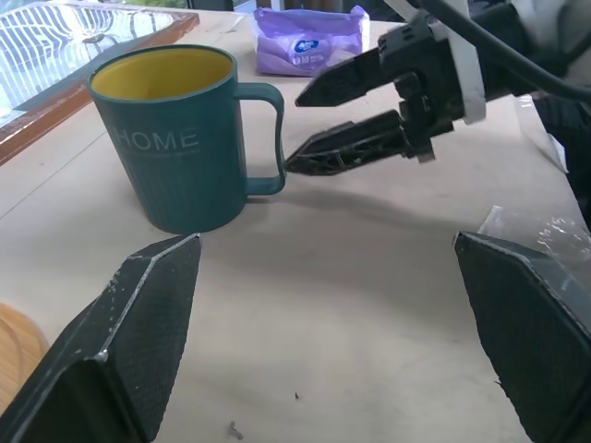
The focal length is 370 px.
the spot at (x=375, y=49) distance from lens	206 mm
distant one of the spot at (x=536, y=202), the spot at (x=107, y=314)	The spot at (x=536, y=202)
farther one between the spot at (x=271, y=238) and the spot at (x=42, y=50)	The spot at (x=42, y=50)
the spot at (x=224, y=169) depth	206 mm
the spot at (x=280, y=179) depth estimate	243 mm
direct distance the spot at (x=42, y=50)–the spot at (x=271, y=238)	413 mm
